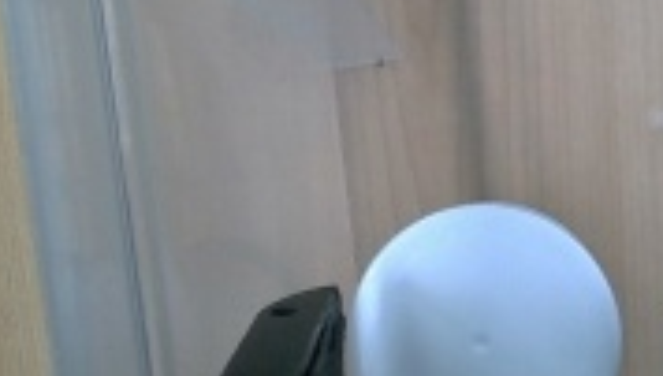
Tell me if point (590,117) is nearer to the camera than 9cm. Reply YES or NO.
NO
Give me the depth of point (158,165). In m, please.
0.19m
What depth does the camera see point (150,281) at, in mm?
190mm
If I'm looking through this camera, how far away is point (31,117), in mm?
199mm
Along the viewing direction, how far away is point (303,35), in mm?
182mm
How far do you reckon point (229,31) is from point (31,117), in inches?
2in
